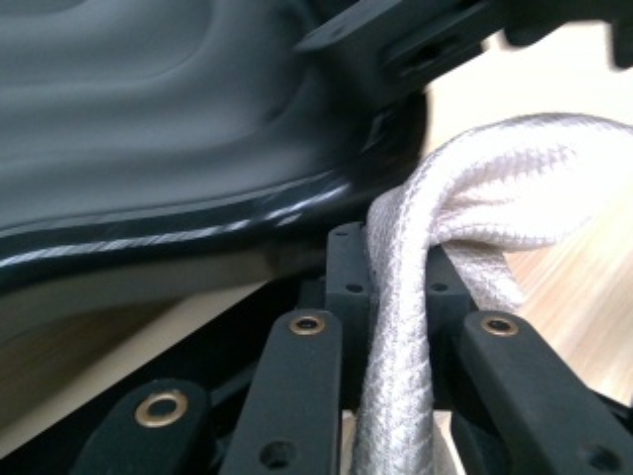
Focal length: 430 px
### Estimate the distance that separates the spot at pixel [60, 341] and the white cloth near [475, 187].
7.5 in

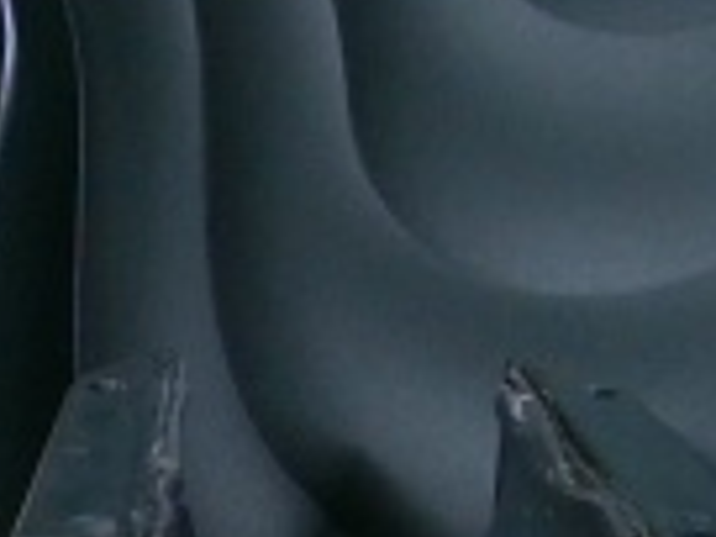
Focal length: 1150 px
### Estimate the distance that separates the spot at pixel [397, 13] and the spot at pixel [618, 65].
1.4 in

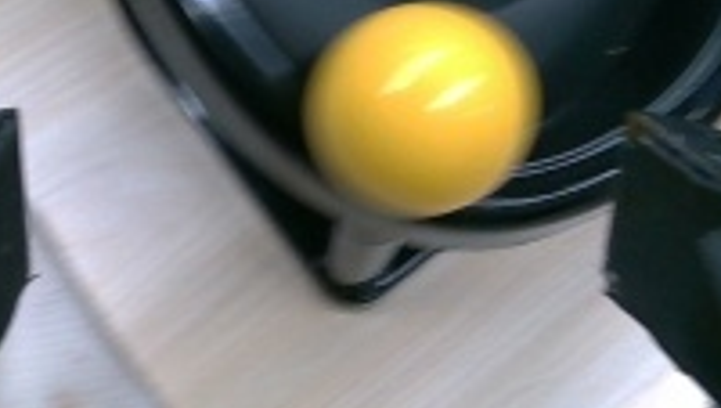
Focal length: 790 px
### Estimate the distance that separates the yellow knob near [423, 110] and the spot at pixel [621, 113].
2.2 in

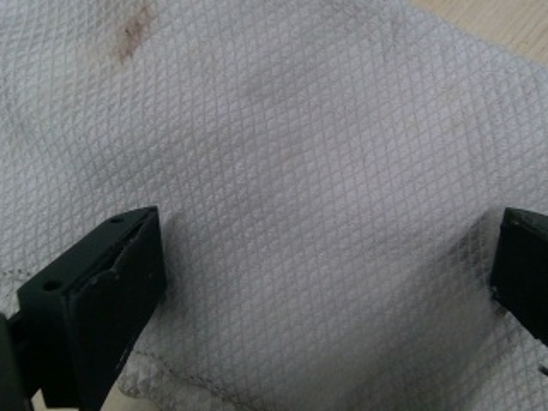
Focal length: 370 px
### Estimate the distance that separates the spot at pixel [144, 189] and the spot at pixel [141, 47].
1.7 in

